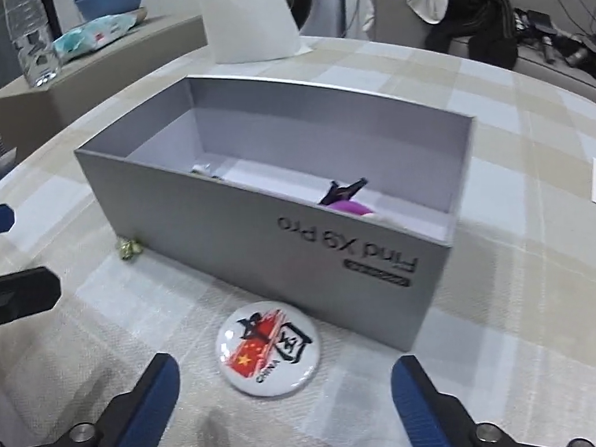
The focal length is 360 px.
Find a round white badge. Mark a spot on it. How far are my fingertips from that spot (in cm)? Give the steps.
Where the fingertips would meet: at (290, 363), depth: about 12.9 cm
Round white badge: at (269, 348), depth: about 14.1 cm
Ahead = object depth - fingertip depth = 14.1 - 12.9 = 1.2 cm
Right of the fingertips: about -0.9 cm
Down from the fingertips: about -0.3 cm
Straight-line distance = sqrt(ahead^2 + right^2 + down^2) = sqrt(1.2^2 + (-0.9)^2 + (-0.3)^2) = 1.5 cm
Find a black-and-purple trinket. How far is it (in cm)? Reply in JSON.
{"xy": [344, 196], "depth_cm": 15.8}
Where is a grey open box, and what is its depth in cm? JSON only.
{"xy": [277, 233], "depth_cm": 12.5}
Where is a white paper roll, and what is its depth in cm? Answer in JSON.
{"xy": [250, 19], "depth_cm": 37.0}
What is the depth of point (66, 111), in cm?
38.1
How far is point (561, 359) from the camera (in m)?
0.127
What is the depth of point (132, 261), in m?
0.187
